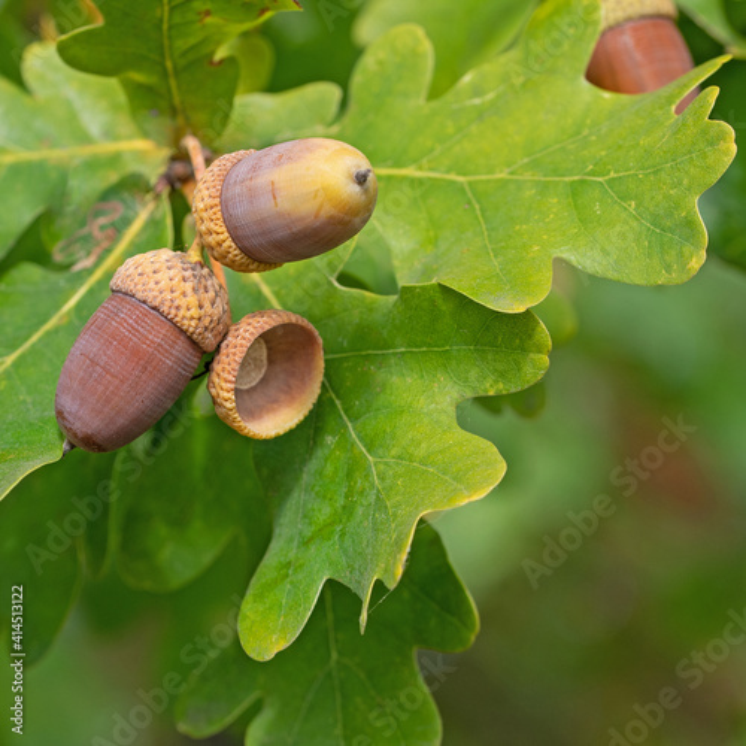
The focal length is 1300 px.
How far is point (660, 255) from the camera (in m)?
0.162
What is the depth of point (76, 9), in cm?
22.2
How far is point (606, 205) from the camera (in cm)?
16.9
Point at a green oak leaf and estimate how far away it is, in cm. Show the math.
Location: (375, 434)
Edge pixels: (264, 658), (443, 288)
Size in pixels = √((443 - 264)² + (658 - 288)²) = 411 px
Real size ≈ 5.4 cm
Distance from the camera = focal length × real size / size in pixels = 1300 × 5.4 / 411 = 17.1 cm
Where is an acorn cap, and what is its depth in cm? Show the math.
Location: (267, 373)
Edge pixels: (240, 433), (294, 314)
Size in pixels = √((294 - 240)² + (433 - 314)²) = 131 px
Real size ≈ 1.7 cm
Distance from the camera = focal length × real size / size in pixels = 1300 × 1.7 / 131 = 16.9 cm
